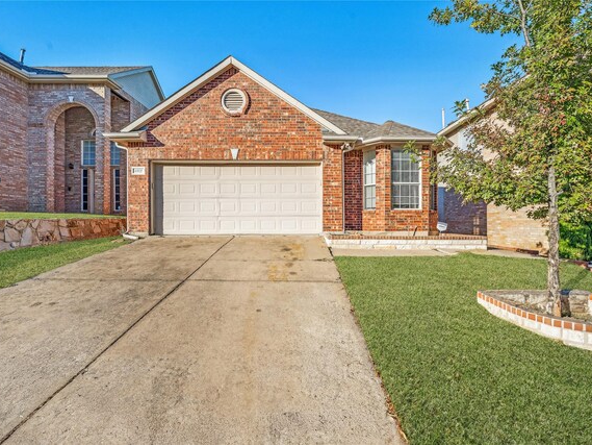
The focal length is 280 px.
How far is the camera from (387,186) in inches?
364

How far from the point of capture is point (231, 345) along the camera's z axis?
3096 mm

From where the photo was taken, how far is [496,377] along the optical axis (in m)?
2.46

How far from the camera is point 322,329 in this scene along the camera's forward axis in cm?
341

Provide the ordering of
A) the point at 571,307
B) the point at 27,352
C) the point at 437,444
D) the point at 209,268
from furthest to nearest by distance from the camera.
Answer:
1. the point at 209,268
2. the point at 571,307
3. the point at 27,352
4. the point at 437,444

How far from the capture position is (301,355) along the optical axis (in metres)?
2.92

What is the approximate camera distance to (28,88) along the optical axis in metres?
14.0

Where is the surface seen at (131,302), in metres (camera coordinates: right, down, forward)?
(-2.47, 1.21, 4.22)

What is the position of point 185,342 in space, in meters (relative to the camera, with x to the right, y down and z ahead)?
(-1.25, 1.36, 3.17)

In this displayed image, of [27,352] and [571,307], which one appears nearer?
[27,352]

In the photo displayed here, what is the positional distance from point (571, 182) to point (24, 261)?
33.6ft

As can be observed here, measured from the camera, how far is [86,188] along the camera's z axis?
15144 millimetres

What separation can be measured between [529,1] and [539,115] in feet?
5.50

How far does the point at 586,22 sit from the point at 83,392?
6731 millimetres

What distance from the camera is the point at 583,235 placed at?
24.1 feet

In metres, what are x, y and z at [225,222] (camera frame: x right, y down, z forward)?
(-2.38, 0.00, 9.40)

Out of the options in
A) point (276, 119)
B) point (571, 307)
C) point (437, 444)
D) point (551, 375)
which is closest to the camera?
point (437, 444)

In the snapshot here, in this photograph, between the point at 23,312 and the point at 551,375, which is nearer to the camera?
the point at 551,375

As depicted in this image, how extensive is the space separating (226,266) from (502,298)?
16.0 ft

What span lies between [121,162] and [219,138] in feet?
27.8

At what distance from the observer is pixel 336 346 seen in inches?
121

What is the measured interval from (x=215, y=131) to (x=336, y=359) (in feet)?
27.2

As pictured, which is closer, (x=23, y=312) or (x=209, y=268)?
(x=23, y=312)
